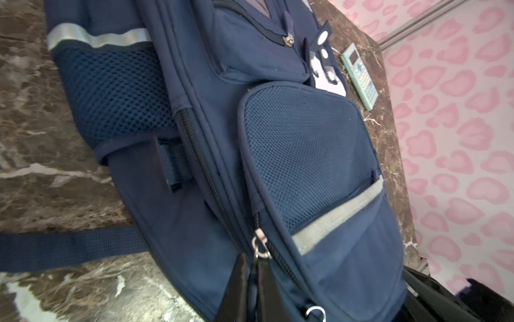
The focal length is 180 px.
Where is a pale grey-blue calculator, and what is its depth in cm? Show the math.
Pixel: (350, 57)
Edge pixels: (346, 49), (373, 105)
Size in the image = sqrt((373 - 346)**2 + (105 - 49)**2) = 62 px
Physical size ~ 15.8 cm
Depth = focal length * physical size / size in the image = 180 * 15.8 / 62 = 45.9 cm
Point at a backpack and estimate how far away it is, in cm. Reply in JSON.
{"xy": [216, 119], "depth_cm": 11.7}
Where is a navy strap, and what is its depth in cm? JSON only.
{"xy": [52, 249], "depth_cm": 14.0}
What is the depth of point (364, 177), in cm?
19.6
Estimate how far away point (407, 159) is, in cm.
65.1
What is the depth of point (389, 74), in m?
0.70
